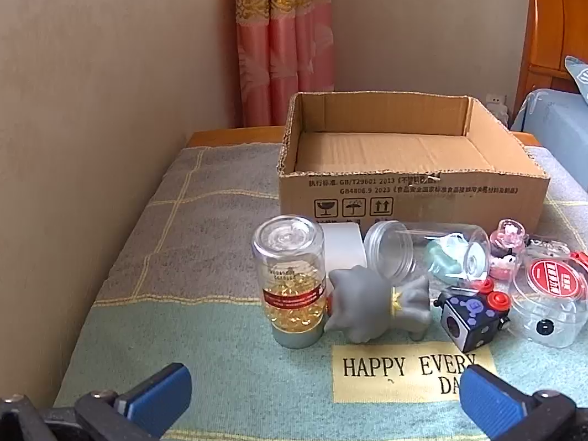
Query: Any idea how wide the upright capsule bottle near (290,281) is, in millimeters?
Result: Best guess: 44 millimeters.
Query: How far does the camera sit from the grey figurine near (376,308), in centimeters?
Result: It's about 28.2 centimeters away.
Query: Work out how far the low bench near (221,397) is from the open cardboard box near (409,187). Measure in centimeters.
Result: It comes to 22.6 centimeters.
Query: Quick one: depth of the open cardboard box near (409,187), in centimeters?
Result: Roughly 34.4 centimeters from the viewpoint.
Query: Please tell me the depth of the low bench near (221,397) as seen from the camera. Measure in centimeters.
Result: It's 26.8 centimeters away.
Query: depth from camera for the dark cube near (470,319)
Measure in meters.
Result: The camera is 0.282 meters from the dark cube near (470,319).
